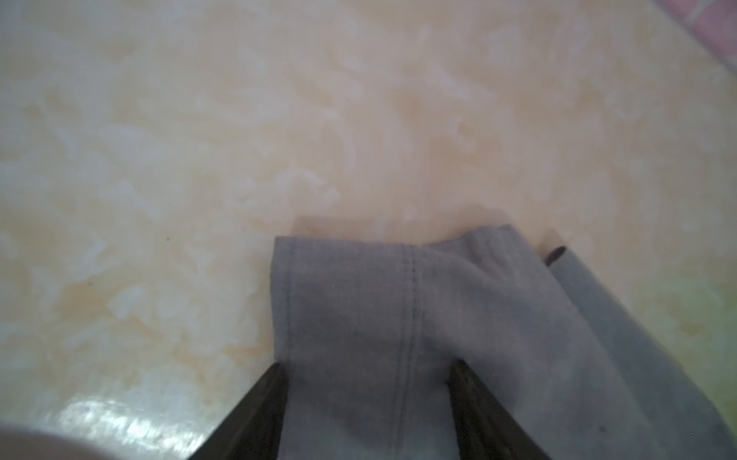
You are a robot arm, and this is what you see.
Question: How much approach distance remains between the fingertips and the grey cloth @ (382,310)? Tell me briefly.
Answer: 0.8 centimetres more.

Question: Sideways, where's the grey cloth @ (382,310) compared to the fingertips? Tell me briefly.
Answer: Roughly 0.7 centimetres to the right for the grey cloth @ (382,310).

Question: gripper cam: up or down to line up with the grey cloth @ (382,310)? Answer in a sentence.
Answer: Shift up.

